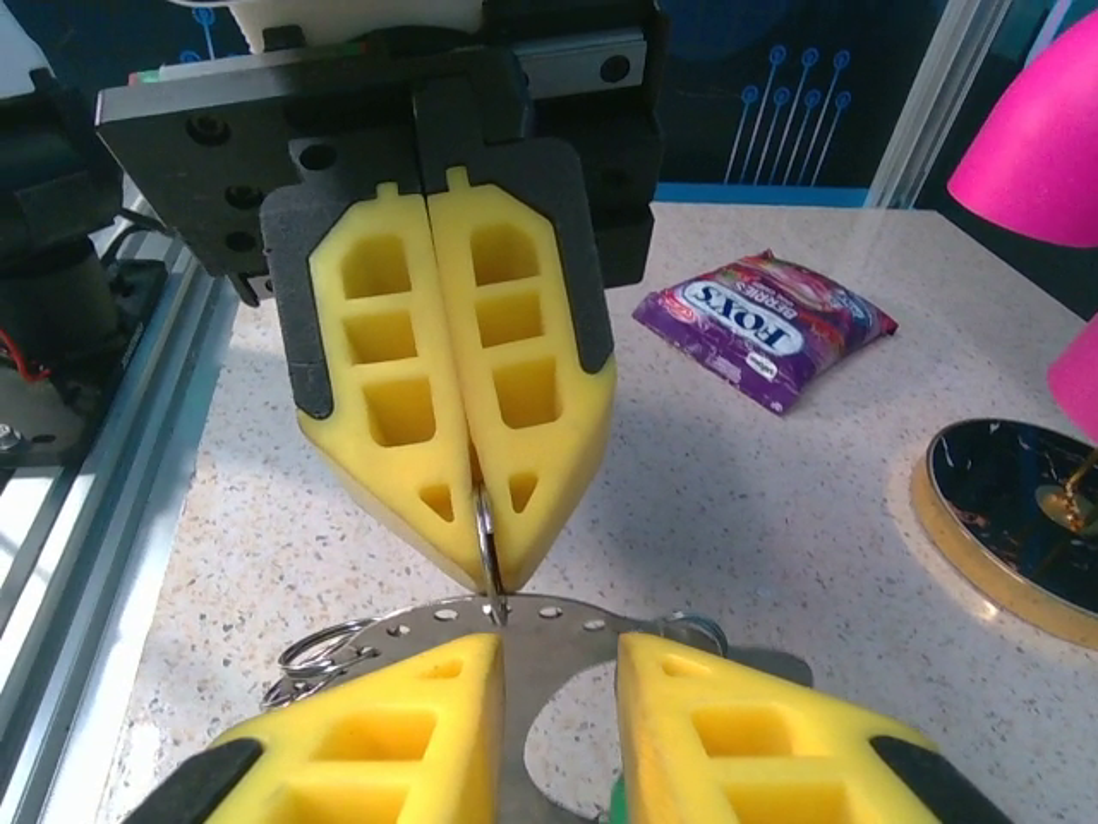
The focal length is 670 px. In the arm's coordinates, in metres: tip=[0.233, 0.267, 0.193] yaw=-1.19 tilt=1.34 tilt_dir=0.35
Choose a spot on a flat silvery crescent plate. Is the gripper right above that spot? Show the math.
Flat silvery crescent plate: at (567, 615)
Where the gripper would land: below the picture
Gap right in the picture ≈ 0.003 m
Gap up in the picture ≈ 0.015 m
Picture right, in the arm's axes = (cos(yaw), sin(yaw)) = (cos(-1.19), sin(-1.19)) = (0.372, -0.928)
Picture up, in the arm's axes = (-sin(yaw), cos(yaw)) = (0.928, 0.372)
Move = gap right × picture right + gap up × picture up = 0.003 × (0.372, -0.928) + 0.015 × (0.928, 0.372) = (0.015, 0.003) m
New position = tip + move = (0.233, 0.267) + (0.015, 0.003) = (0.248, 0.270) m
Length of the move = √(0.015² + 0.003²) = 0.015 m
Lined up (within 0.02 m)? 0.015 < 0.02, so yes
